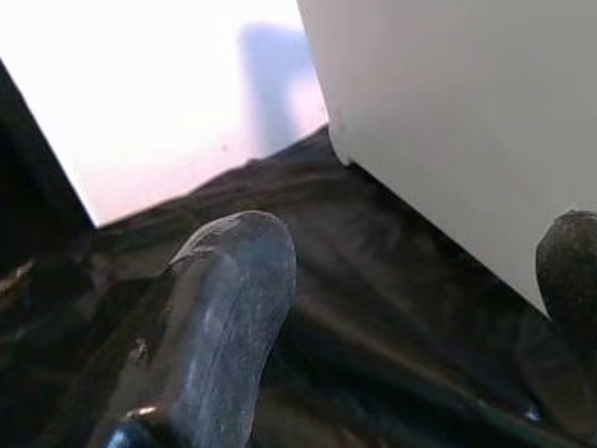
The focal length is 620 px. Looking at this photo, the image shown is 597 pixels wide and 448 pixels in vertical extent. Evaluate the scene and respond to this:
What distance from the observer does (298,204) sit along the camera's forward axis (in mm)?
639

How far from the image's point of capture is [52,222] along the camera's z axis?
840mm

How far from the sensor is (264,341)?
0.300 feet

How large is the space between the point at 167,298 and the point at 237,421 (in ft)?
0.058

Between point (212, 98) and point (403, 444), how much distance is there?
0.601m

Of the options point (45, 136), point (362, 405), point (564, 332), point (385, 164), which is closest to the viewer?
point (564, 332)

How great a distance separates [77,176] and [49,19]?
0.198 m

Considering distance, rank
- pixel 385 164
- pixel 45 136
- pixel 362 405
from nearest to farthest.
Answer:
pixel 362 405
pixel 385 164
pixel 45 136

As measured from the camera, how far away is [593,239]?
0.272ft

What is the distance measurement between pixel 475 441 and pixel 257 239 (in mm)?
283

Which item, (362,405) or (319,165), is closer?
(362,405)

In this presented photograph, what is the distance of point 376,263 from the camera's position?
0.512 m

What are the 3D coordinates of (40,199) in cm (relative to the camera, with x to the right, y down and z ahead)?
(-32.7, -3.2, 82.5)

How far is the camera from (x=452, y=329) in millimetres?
415

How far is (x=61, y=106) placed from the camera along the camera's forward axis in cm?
79.4

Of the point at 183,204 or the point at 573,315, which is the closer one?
the point at 573,315

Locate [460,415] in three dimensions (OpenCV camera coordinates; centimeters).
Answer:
(9.1, 10.7, 34.5)

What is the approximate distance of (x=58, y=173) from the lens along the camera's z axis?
0.809 metres

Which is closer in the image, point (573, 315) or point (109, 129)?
point (573, 315)

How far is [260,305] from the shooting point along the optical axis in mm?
87

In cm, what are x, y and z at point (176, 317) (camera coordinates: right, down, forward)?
(-1.3, 1.0, 7.2)

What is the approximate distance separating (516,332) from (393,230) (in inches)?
7.05

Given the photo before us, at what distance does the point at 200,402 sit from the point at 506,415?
309mm
